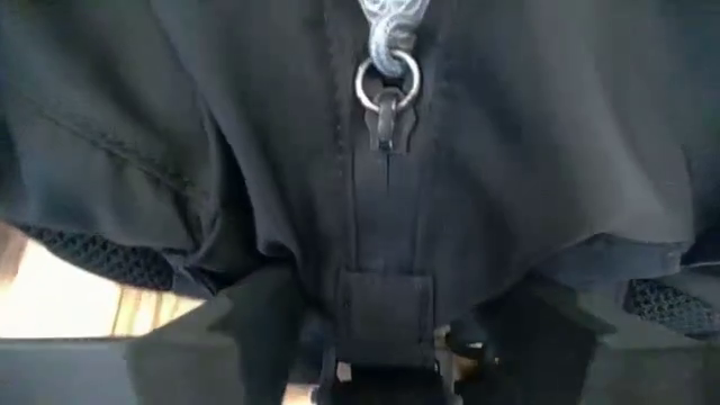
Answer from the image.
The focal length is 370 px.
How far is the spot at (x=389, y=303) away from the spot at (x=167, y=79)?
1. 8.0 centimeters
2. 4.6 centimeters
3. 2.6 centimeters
1
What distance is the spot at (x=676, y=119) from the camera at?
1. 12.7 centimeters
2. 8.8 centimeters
2
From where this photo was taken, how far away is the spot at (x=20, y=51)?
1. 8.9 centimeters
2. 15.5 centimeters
1
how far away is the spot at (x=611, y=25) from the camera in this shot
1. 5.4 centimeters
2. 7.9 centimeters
2
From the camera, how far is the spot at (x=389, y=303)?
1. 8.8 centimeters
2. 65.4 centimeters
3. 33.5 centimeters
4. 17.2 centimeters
1
